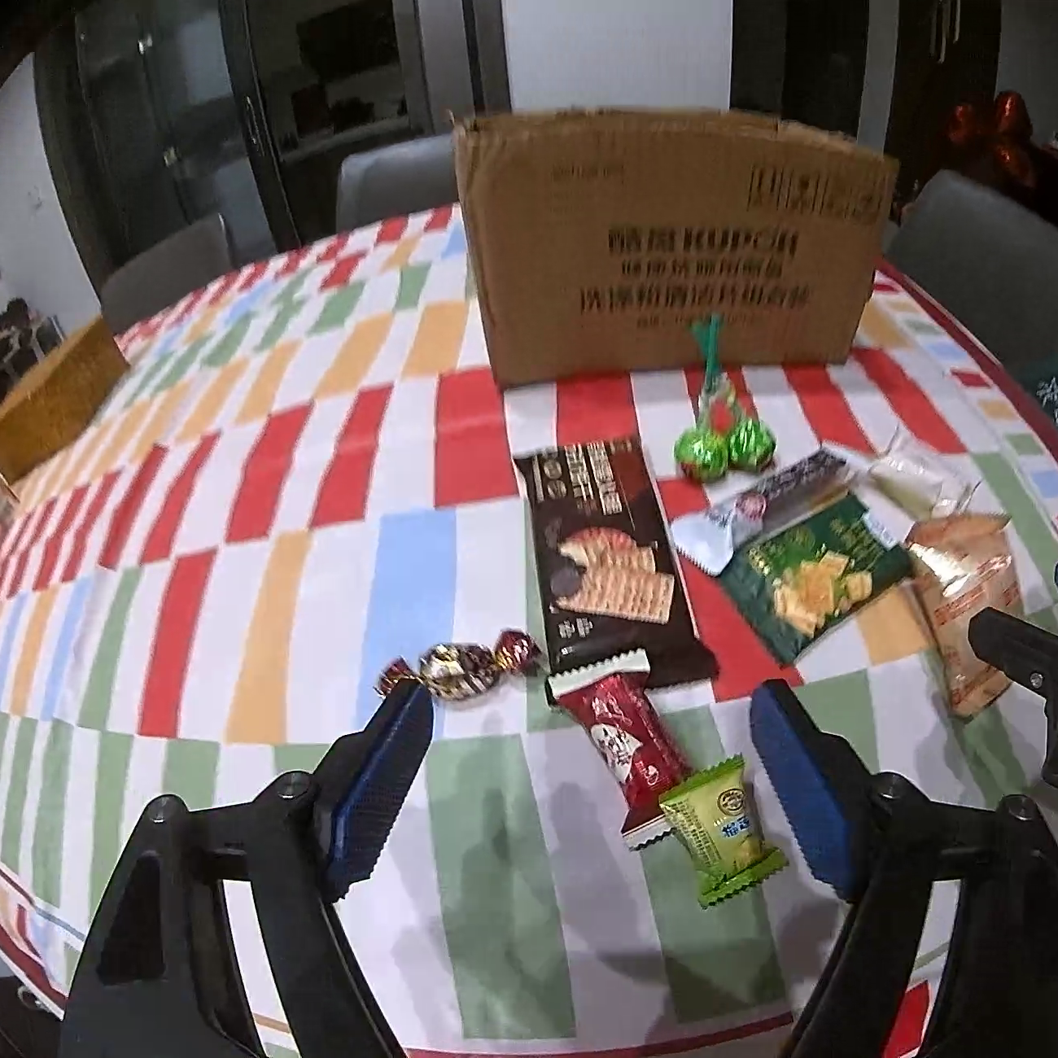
[request] What's the camera depth reading for the little green packet at (797, 582)? Tell me briefly.
[reply] The camera is 19.0 cm from the little green packet at (797, 582).
[request] Do you know how wide the green candy at (701, 449) is? Tell me briefly.
[reply] 2.6 cm
[request] Quick check: how far is the small red snack packet at (602, 696) from the brown cardboard box at (611, 229)? Tell me briefly.
[reply] Roughly 20.7 cm in a straight line.
